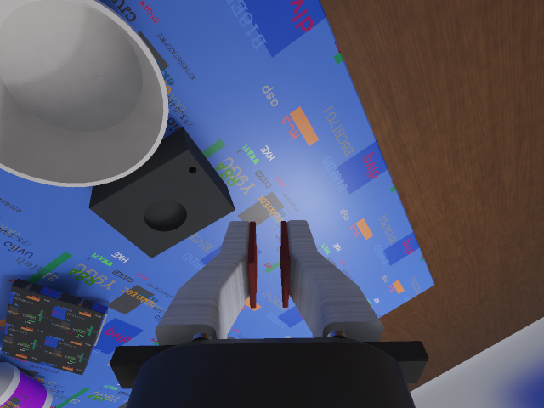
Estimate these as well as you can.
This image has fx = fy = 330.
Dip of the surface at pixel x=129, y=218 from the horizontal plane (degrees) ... 0
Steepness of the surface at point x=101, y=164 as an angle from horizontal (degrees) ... 80
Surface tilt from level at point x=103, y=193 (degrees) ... 90
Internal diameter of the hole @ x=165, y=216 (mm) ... 42
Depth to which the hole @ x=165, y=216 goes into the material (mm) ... 9
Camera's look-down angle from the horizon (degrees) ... 48
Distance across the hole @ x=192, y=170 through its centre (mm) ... 7
